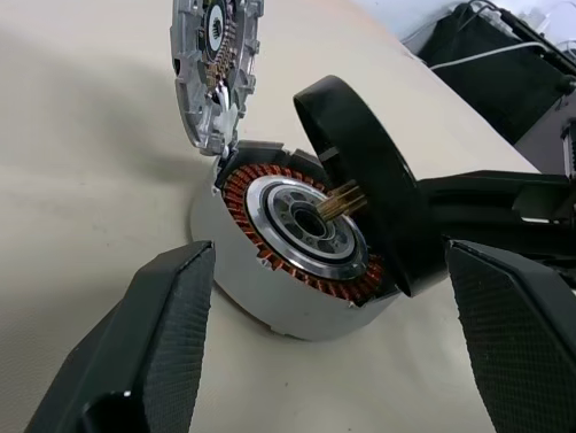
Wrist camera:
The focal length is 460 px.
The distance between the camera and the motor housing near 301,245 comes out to 173 mm.
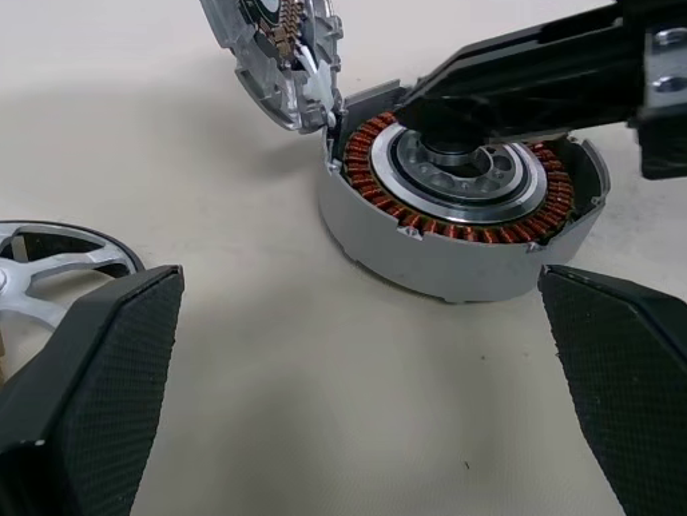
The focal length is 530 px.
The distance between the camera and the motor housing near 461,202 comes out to 165 mm.
